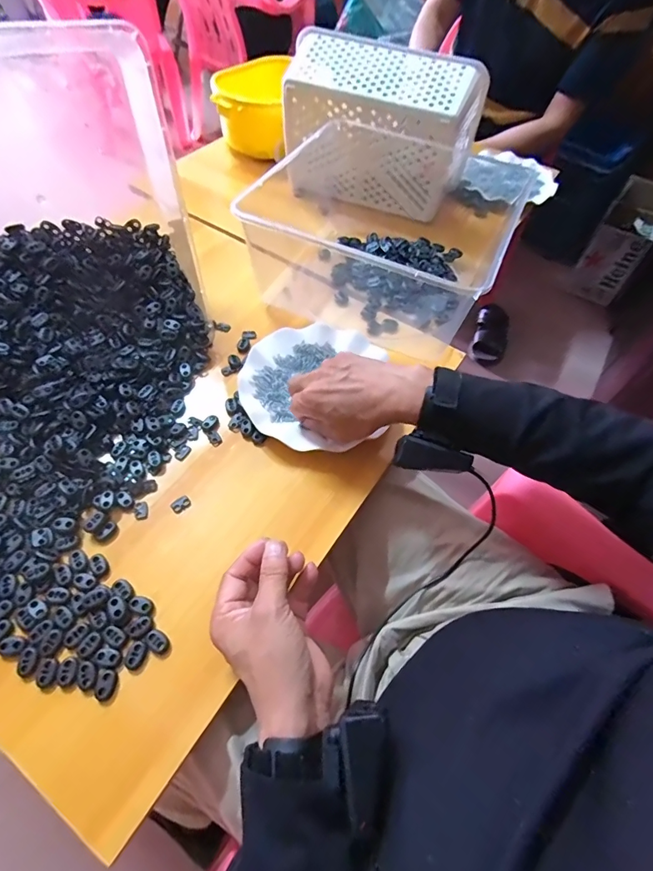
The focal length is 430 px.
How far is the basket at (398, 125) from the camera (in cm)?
69.7
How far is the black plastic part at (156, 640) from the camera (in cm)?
36.5
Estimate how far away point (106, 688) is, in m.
0.35
